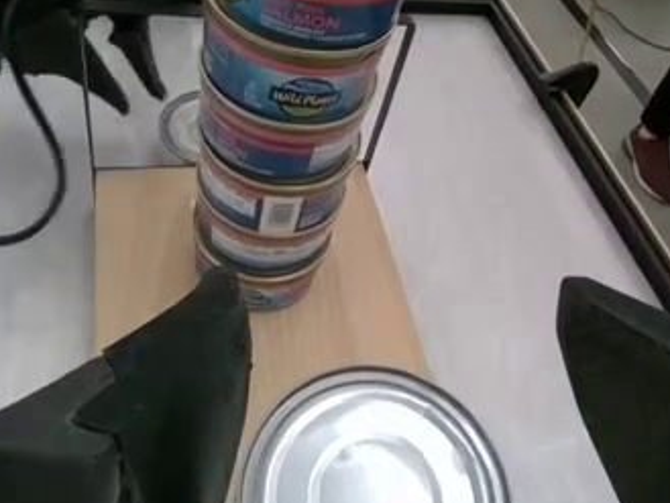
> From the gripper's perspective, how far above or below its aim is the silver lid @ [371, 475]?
10.6 cm down
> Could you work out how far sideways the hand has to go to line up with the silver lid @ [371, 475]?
0.3 cm left
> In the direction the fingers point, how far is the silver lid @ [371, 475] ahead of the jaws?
7.0 cm
